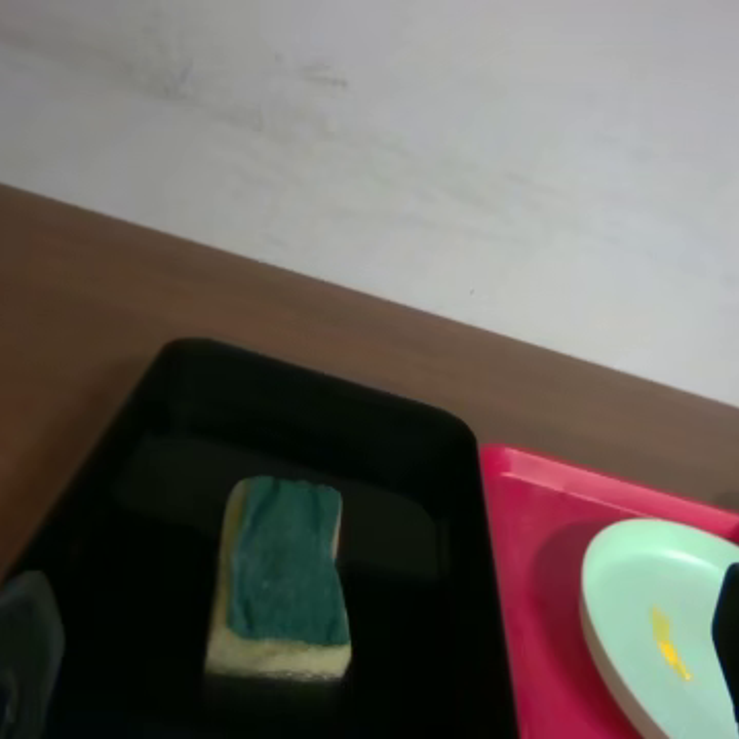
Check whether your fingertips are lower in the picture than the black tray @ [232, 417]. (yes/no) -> Yes.
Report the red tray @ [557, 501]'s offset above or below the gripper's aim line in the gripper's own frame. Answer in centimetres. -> In the gripper's frame, the vertical correction needed to align with the red tray @ [557, 501] is 19.7 centimetres down.
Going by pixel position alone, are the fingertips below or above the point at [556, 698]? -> The fingertips appear above the point at [556, 698] in the photo.
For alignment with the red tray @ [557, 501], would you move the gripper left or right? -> Right, I think.
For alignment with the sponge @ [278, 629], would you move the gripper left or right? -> Left, I think.
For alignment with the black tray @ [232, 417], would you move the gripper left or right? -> Left, I think.
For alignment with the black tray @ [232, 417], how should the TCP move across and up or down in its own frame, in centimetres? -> Go 9.3 centimetres to the left and 12.3 centimetres down.
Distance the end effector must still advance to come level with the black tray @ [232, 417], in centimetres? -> About 26.5 centimetres along the axis.
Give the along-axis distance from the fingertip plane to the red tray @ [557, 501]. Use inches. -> That'd be 11.2 inches.
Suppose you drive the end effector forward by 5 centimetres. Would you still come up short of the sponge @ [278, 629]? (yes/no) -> Yes
